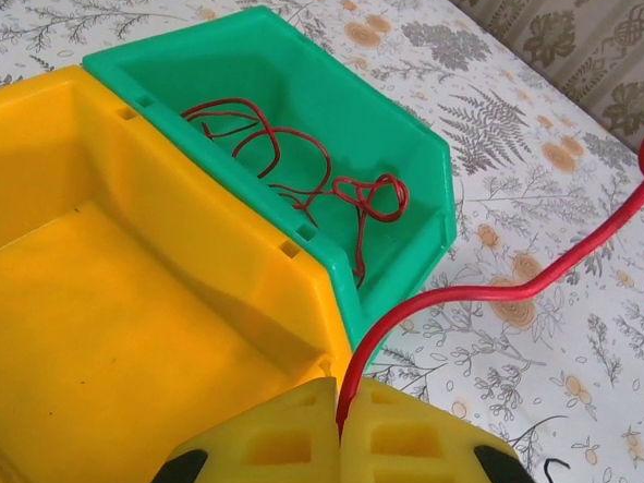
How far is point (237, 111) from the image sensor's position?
10.56 inches

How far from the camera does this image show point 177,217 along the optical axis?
18.6 centimetres

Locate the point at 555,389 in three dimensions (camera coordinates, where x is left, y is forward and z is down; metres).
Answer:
(-0.148, 0.263, 0.094)

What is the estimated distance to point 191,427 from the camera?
0.185 meters

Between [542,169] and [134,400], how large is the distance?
0.394 metres

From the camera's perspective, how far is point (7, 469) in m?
0.157

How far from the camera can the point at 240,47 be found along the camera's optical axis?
0.241 meters

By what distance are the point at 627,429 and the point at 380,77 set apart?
33.8cm

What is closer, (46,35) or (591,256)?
(46,35)

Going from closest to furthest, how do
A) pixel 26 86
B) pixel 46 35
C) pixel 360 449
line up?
pixel 360 449 → pixel 26 86 → pixel 46 35

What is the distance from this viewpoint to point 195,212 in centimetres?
17.5

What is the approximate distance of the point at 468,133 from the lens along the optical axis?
1.303 ft

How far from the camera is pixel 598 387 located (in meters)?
0.276

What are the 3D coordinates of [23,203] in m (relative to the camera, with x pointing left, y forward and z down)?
(0.135, 0.192, -0.017)

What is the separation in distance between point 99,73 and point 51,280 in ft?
0.321

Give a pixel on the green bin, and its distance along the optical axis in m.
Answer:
(425, 147), 0.238 m

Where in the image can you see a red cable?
[490, 292]

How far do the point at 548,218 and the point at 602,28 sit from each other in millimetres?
321
